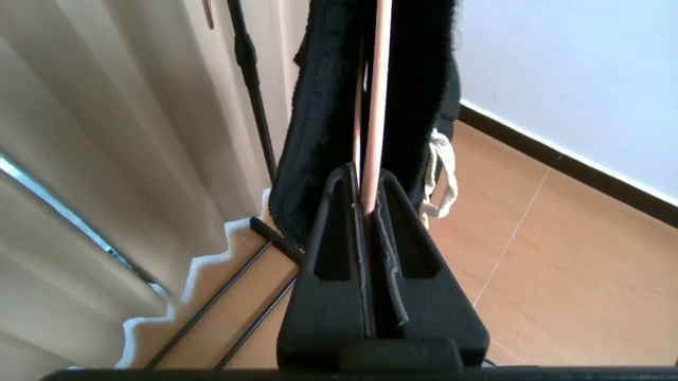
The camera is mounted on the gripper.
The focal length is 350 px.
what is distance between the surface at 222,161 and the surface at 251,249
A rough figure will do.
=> About 377 mm apart.
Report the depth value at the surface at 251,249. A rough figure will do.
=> Somewhere near 1240 mm.
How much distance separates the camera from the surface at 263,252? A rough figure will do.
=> Estimated at 1219 mm.
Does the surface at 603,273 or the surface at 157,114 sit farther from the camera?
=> That's the surface at 603,273.
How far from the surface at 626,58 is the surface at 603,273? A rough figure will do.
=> approx 715 mm
